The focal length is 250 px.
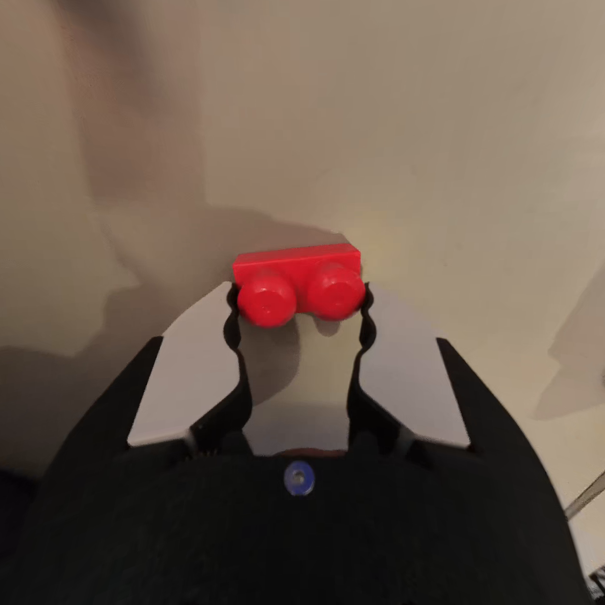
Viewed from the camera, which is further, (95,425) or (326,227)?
(326,227)

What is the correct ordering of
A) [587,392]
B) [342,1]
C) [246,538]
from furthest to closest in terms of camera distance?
1. [587,392]
2. [342,1]
3. [246,538]

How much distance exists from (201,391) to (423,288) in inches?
5.51

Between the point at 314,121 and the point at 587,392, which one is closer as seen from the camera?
the point at 314,121

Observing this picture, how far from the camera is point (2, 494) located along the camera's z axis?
7.71 inches

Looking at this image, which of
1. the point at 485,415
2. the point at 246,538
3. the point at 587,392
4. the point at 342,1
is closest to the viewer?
the point at 246,538

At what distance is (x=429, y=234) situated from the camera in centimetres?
14.3

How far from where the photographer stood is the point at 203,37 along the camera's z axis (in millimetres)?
100

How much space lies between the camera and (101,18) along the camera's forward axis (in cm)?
9.6

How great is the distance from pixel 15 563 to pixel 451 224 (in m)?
0.186

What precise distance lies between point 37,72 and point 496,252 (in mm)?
235

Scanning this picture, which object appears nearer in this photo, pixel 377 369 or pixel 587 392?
pixel 377 369

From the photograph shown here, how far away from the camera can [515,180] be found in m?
0.134

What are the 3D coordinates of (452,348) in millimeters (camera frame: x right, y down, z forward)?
(50, 15, 85)

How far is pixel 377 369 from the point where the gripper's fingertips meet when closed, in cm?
7.6

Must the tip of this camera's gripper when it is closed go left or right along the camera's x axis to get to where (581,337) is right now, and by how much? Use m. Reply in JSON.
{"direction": "right", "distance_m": 0.204}

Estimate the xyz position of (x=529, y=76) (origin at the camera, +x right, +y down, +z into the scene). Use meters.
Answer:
(0.102, -0.102, 0.114)

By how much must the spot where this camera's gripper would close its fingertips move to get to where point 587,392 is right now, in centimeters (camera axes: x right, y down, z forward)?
(24.1, 8.6, 7.0)

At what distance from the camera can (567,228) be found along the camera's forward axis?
148 mm

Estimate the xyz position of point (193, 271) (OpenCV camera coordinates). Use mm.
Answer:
(-61, -17, 142)

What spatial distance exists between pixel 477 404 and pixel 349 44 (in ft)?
0.464

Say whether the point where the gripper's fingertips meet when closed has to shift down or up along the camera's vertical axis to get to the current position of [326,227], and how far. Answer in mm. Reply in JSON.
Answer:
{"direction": "up", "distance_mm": 31}

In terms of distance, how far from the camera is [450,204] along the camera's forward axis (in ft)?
0.449

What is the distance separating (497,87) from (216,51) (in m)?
0.124

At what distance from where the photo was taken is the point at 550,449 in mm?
247

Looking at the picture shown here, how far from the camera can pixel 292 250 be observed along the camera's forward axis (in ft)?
0.445

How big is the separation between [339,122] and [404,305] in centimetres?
8.9
